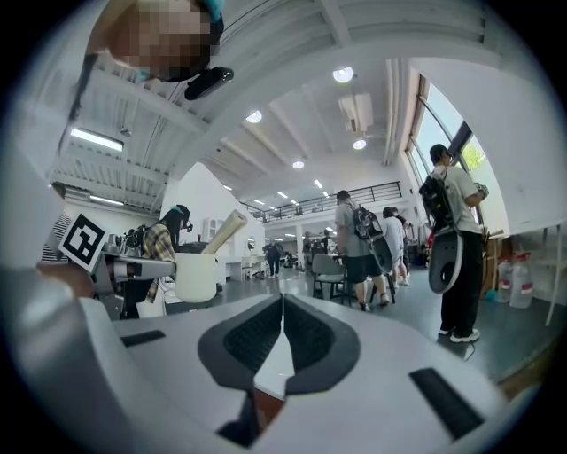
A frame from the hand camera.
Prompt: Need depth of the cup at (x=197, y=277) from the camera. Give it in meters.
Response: 0.22 m

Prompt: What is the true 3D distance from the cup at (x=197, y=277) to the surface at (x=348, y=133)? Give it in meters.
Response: 7.61 m

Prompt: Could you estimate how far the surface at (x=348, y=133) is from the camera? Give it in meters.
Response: 5.37 m

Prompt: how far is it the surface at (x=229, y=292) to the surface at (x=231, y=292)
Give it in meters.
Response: 0.04 m

